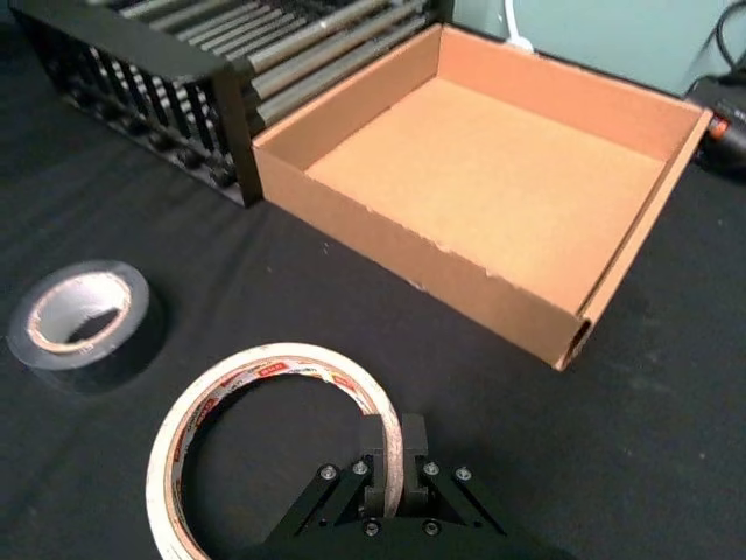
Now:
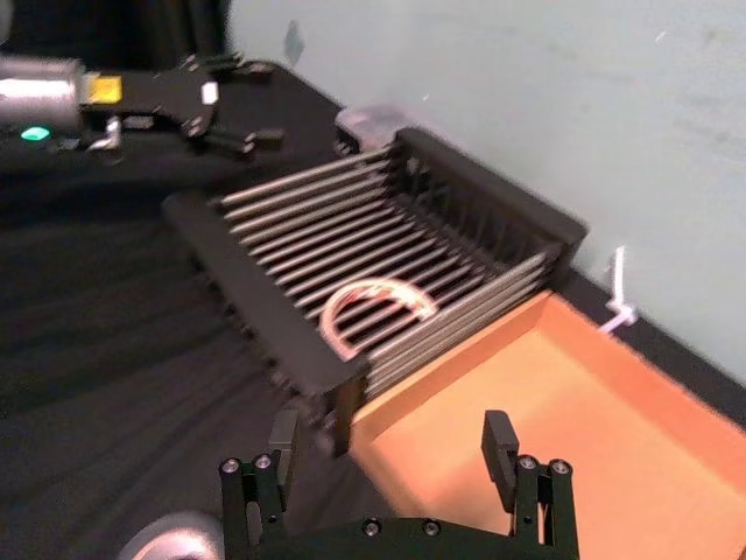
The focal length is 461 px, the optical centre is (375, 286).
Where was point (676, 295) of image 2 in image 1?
[568, 15]
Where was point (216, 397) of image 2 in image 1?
[111, 188]
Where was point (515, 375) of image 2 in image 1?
[424, 110]
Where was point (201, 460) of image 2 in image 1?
[107, 237]
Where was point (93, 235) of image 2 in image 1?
out of view
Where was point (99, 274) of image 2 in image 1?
out of view
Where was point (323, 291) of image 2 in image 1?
hidden
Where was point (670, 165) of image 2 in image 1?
out of view
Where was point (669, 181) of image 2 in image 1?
out of view
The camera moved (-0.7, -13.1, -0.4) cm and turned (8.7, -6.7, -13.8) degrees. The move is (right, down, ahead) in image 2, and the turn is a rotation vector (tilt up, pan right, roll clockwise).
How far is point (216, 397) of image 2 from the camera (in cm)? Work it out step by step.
Same point in image 1: (111, 188)
Lens distortion: small
With the camera's turn undone = (111, 188) rotated by (-8.7, 6.7, 13.8) degrees = (204, 213)
Disparity in y = 213 - 397 = -184 px
Pixels from centre = 213 - 286 = -73 px
Depth = (focal length * move down - pixels from centre * move ahead) / disparity = (461 * (-13.1) - (-73) * (-0.4)) / (-184) = (-6039.1 - 29.2) / (-184) = -6068.3 / (-184) = 33.0 cm
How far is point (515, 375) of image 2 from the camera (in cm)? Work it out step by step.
Same point in image 1: (424, 110)
Lens distortion: small
With the camera's turn undone = (424, 110) rotated by (-8.7, 6.7, 13.8) degrees = (508, 205)
Disparity in y = 205 - 375 = -170 px
Pixels from centre = 205 - 286 = -81 px
Depth = (focal length * move down - pixels from centre * move ahead) / disparity = (461 * (-13.1) - (-81) * (-0.4)) / (-170) = (-6039.1 - 32.4) / (-170) = -6071.5 / (-170) = 35.7 cm
